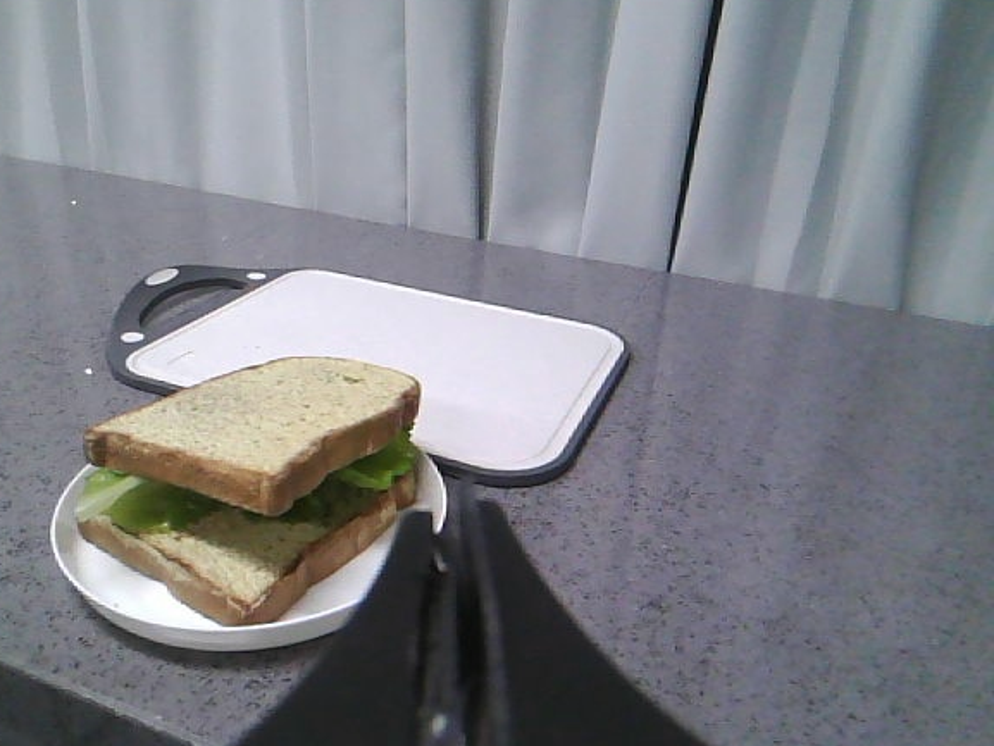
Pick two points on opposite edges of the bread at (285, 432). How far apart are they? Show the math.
True span ≈ 13.7 cm
Edge pixels: (149, 478), (419, 388)
Span in pixels = √((419 - 149)² + (478 - 388)²) = 285 px
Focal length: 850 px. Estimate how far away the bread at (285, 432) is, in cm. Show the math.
Depth = focal length × true span / span in pixels = 850 × 13.7 / 285 = 40.9 cm
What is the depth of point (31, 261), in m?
0.76
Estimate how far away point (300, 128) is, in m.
0.92
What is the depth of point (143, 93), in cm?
99.1
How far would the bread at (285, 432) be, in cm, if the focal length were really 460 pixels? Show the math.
Depth = focal length × true span / span in pixels = 460 × 13.7 / 285 = 22.1 cm
